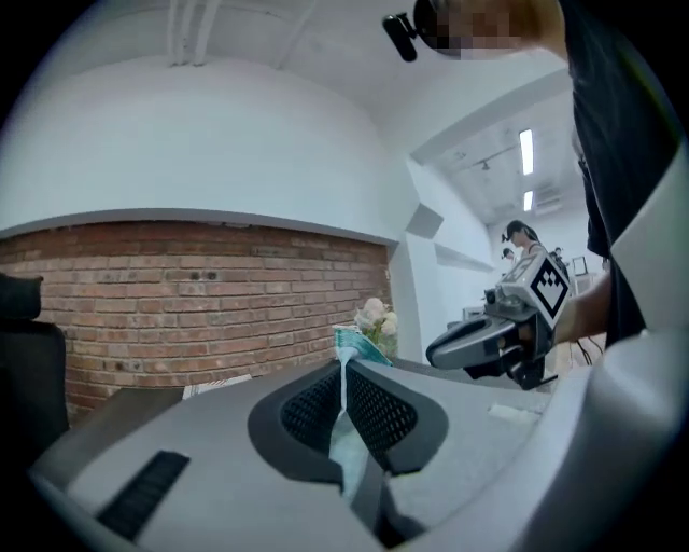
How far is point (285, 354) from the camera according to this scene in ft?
2.236

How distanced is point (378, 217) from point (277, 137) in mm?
750

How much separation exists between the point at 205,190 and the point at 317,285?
2.154 feet

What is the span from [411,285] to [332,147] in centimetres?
103.5

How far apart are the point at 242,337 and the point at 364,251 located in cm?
84.3

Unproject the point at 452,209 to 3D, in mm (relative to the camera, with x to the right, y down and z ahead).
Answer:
(1592, -1006, 2007)

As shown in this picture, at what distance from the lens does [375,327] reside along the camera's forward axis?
48.8 centimetres

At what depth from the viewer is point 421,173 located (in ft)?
3.570

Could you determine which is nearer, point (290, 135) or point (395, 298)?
point (290, 135)

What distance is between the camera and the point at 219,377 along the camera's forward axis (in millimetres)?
504

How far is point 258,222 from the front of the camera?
64.4cm

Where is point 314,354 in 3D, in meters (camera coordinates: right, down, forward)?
(-0.139, 0.372, 0.757)

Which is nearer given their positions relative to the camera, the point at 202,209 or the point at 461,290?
the point at 202,209

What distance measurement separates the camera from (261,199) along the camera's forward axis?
59.7 cm

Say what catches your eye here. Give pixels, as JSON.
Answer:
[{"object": "pouch", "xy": [348, 431]}]

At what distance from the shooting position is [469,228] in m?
2.426

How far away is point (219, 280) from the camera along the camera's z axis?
581 millimetres

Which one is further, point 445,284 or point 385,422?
point 445,284
